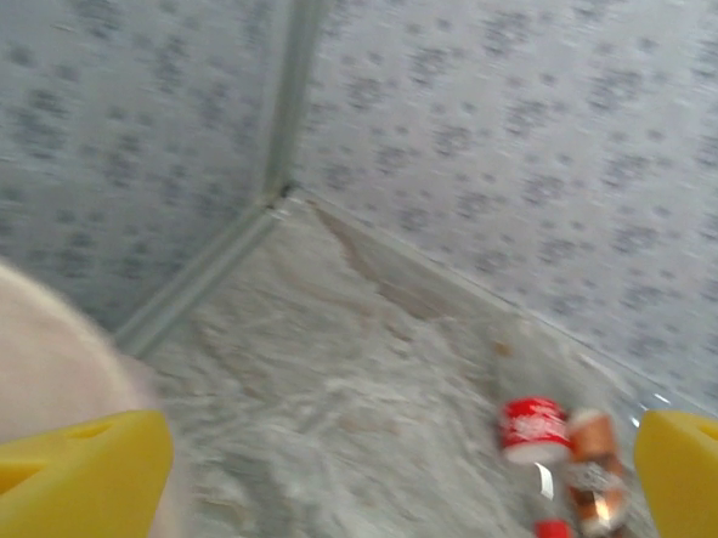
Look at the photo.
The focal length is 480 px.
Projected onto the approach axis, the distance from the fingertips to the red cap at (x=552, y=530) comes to 20.7 centimeters.
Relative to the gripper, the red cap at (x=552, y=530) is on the right.
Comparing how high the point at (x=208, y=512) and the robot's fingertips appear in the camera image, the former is lower.
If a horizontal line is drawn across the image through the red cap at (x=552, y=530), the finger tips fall above it.
